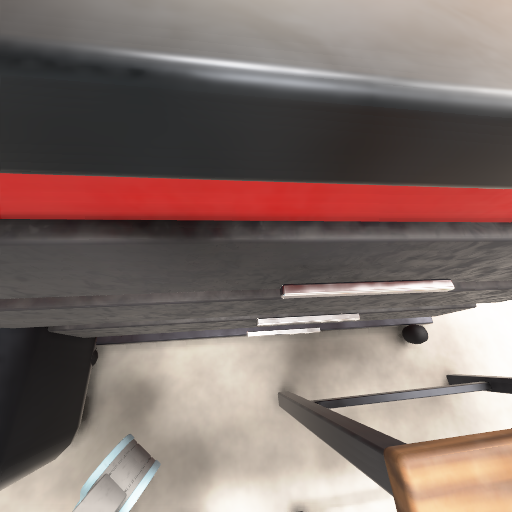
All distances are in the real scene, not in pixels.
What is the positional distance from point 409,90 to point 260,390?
1223 mm

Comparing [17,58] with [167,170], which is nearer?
[17,58]

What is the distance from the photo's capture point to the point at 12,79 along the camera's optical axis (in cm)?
7.9

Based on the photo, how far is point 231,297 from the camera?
1.816ft

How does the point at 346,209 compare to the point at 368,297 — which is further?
the point at 368,297

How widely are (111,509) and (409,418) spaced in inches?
49.56

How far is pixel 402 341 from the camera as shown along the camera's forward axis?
127.7 cm

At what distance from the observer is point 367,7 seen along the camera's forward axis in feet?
0.402

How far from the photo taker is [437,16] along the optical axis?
130 millimetres

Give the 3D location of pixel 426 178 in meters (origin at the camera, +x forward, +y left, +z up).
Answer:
(0.141, -0.105, 0.048)

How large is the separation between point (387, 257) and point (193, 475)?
1156mm

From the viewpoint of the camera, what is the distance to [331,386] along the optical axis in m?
1.137

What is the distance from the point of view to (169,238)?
27.1cm

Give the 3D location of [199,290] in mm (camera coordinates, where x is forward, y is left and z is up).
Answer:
(454, 112, -68)

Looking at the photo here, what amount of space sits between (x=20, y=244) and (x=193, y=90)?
0.291 metres

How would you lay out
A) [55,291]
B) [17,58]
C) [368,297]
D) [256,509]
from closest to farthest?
[17,58] < [55,291] < [368,297] < [256,509]

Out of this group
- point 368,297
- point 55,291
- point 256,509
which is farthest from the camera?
point 256,509

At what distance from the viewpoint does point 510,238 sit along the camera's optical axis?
1.120 ft

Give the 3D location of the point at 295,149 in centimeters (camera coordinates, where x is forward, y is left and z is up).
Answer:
(11.4, -2.0, 5.3)

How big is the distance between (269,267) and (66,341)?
88.9cm

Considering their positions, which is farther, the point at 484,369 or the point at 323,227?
the point at 484,369

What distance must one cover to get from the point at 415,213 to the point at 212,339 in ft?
3.507

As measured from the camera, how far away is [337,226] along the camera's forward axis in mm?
308
